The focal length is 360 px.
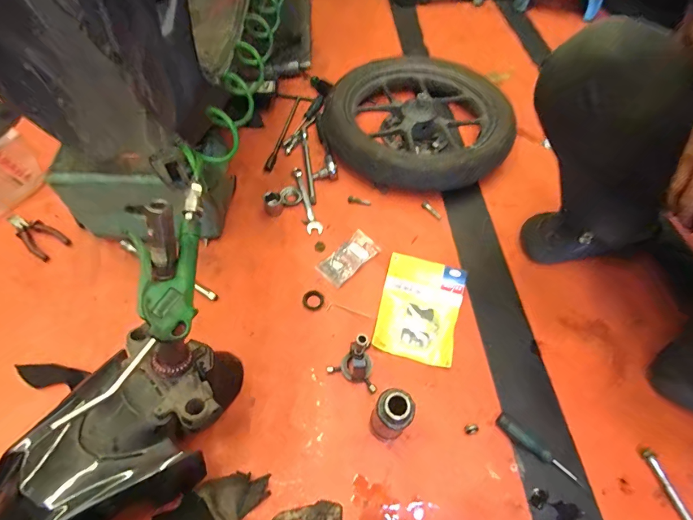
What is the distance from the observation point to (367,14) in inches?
57.21

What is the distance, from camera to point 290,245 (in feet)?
2.547

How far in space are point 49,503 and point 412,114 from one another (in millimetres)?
972

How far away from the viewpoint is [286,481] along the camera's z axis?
0.538 metres

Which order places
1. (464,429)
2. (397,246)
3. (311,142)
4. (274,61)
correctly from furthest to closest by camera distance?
(274,61), (311,142), (397,246), (464,429)

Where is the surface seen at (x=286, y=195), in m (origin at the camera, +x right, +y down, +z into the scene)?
(-0.140, -0.151, 0.840)

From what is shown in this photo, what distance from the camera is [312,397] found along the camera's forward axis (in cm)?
62.2

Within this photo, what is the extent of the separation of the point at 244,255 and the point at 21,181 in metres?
0.580

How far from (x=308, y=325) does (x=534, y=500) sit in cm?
44.6

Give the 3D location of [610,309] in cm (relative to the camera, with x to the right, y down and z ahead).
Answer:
(52.2, 9.8, 70.6)

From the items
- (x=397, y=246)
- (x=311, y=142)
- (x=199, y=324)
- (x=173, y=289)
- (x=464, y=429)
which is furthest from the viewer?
(x=311, y=142)

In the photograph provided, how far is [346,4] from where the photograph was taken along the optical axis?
1456 mm

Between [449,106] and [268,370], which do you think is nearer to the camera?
[268,370]

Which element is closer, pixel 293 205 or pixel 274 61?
pixel 293 205

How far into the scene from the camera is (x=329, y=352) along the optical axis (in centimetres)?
65.3

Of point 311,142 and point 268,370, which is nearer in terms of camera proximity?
point 268,370

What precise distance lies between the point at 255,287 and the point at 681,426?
795 mm

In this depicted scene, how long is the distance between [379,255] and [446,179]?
0.245 metres

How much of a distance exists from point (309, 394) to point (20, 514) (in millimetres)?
388

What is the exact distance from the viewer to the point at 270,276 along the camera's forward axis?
73.4 centimetres

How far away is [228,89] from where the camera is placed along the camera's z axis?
59.7 centimetres

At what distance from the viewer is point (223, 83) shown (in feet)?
1.916

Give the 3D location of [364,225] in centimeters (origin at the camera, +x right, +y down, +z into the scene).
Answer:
(4.0, -7.7, 80.5)
